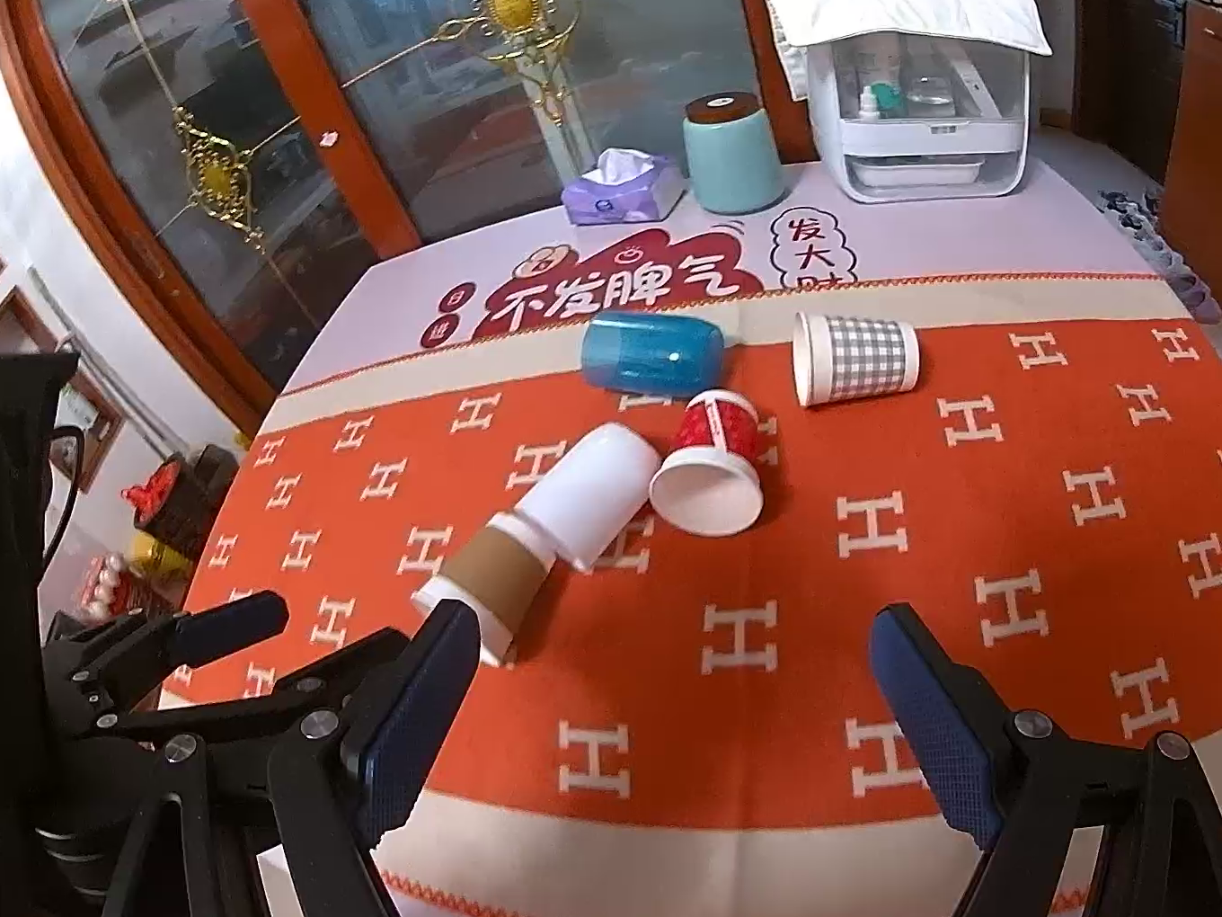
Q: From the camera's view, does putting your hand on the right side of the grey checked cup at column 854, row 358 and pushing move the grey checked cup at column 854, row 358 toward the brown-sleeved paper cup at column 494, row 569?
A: yes
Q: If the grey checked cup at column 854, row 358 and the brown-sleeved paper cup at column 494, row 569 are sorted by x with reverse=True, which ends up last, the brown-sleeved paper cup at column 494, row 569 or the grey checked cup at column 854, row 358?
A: the brown-sleeved paper cup
